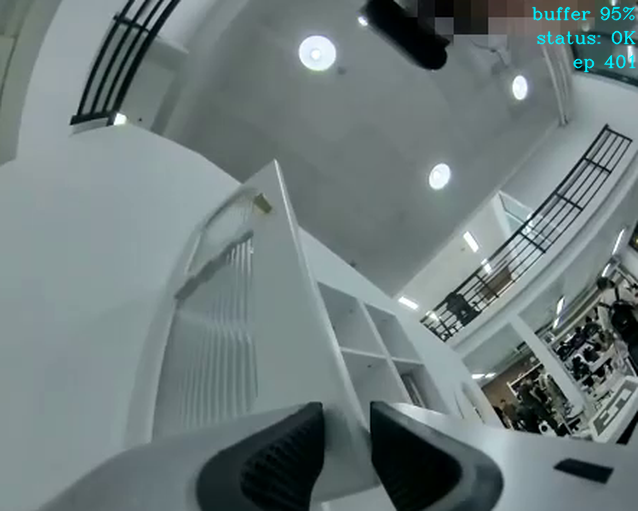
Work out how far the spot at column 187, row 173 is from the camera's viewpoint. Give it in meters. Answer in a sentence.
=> The spot at column 187, row 173 has a depth from the camera of 1.52 meters.
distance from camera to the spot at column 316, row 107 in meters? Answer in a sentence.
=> The photo places the spot at column 316, row 107 at a depth of 4.17 meters.
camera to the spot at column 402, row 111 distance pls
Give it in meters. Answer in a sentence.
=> The estimated depth of the spot at column 402, row 111 from the camera is 4.12 meters.
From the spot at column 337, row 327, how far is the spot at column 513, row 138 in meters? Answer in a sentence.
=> The spot at column 513, row 138 lies at a distance from the spot at column 337, row 327 of about 6.63 meters.
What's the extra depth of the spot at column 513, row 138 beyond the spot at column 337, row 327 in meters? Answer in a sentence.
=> Seen from the camera, the spot at column 513, row 138 lies further off than the spot at column 337, row 327 by about 3.15 meters.
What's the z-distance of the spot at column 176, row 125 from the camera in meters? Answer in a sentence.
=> By my estimate, the spot at column 176, row 125 is 3.87 meters from the camera.
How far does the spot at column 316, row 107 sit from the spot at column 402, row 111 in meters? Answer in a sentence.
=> The straight-line distance between the spot at column 402, row 111 and the spot at column 316, row 107 is 1.76 meters.
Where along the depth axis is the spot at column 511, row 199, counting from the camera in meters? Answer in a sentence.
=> From where the picture was taken, the spot at column 511, row 199 is about 4.35 meters away.
